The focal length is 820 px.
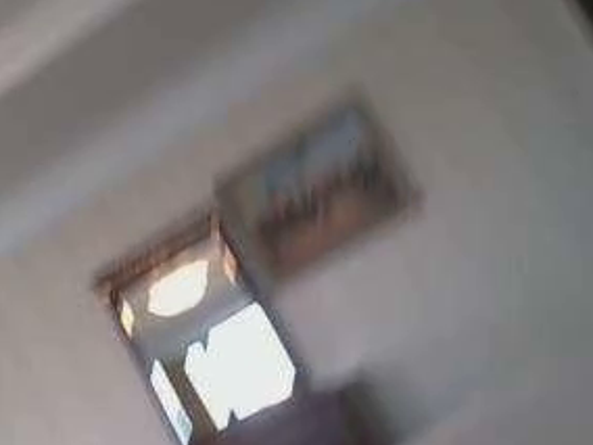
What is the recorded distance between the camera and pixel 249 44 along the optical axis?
3789 mm

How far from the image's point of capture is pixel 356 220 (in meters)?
3.667

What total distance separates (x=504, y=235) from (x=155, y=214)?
156.3 centimetres

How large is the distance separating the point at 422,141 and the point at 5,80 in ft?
5.701

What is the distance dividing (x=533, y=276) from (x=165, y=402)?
170.7 centimetres

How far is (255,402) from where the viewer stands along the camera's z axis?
3.658 metres

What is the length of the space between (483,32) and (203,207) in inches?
55.71

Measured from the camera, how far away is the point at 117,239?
3.878m

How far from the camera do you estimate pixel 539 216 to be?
3522 millimetres

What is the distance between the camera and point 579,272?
347.0 cm

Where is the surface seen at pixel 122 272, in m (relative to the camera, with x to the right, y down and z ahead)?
(-0.819, 0.237, 3.788)

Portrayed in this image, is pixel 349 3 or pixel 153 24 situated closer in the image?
pixel 153 24

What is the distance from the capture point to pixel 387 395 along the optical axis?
3572 mm

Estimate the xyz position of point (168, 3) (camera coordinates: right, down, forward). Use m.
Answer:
(-0.490, -0.817, 3.173)

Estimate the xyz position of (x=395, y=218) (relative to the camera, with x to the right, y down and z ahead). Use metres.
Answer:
(0.422, -0.008, 3.632)

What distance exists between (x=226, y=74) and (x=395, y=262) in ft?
3.783

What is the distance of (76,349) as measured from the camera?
3.867 metres

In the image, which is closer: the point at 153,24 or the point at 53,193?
the point at 153,24

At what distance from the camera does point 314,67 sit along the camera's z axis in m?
3.770

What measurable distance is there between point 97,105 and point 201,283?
0.913 m
